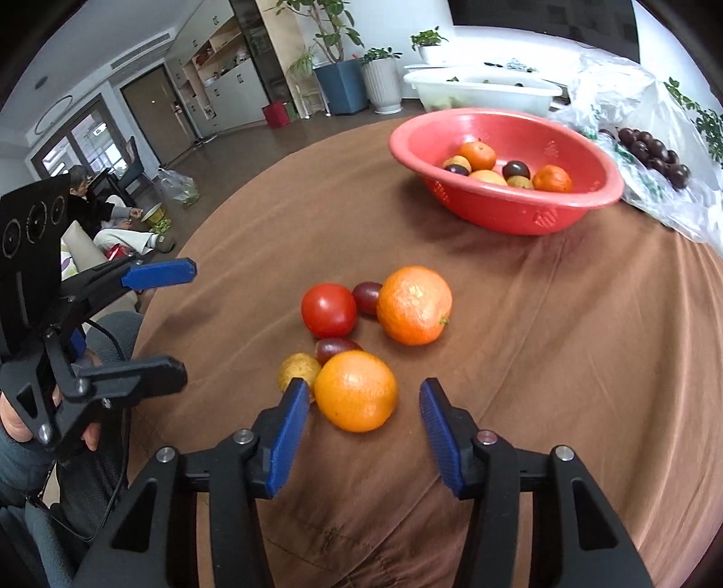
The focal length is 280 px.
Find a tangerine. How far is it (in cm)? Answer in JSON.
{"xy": [355, 388], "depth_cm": 10.9}
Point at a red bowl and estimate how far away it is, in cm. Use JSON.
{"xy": [428, 139], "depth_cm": 21.8}
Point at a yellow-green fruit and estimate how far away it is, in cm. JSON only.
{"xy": [302, 366], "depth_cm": 13.2}
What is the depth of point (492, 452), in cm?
6.6
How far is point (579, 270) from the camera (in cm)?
14.7
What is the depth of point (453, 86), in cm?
21.9
